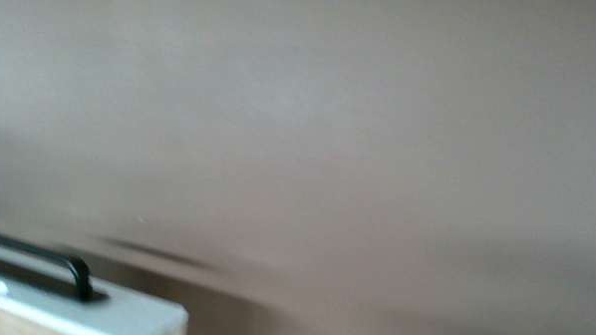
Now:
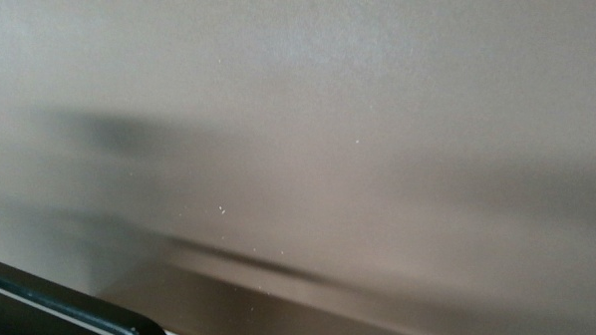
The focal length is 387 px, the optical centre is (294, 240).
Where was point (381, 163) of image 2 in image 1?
[228, 191]
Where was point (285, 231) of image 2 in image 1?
[177, 232]
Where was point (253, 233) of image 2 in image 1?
[158, 234]
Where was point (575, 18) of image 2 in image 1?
[310, 123]
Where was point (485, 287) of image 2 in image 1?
[286, 265]
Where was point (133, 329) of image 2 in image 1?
[68, 258]
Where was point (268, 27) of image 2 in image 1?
[169, 112]
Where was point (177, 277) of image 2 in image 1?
[109, 265]
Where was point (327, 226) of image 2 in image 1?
[201, 229]
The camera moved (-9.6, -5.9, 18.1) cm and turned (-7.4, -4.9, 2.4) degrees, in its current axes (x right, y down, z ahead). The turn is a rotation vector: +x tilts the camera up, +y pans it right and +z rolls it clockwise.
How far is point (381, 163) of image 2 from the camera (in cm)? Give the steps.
In image 1: (228, 191)
Lens distortion: small
Without the rotation = (228, 191) rotated by (7.4, 4.9, -2.4) degrees = (257, 142)
Disparity in x = 257 - 381 = -124 px
Pixels from centre = 257 - 294 = -37 px
Depth = (focal length * move right - pixels from centre * move ahead) / disparity = (387 * (-9.6) - (-37) * 18.1) / (-124) = (-3715.2 - (-669.7)) / (-124) = -3045.5 / (-124) = 24.6 cm
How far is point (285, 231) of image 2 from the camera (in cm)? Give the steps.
In image 1: (177, 232)
Lens distortion: small
Without the rotation = (177, 232) rotated by (7.4, 4.9, -2.4) degrees = (210, 186)
Disparity in x = 210 - 285 = -75 px
Pixels from centre = 210 - 294 = -84 px
Depth = (focal length * move right - pixels from centre * move ahead) / disparity = (387 * (-9.6) - (-84) * 18.1) / (-75) = (-3715.2 - (-1520.4)) / (-75) = -2194.8 / (-75) = 29.3 cm
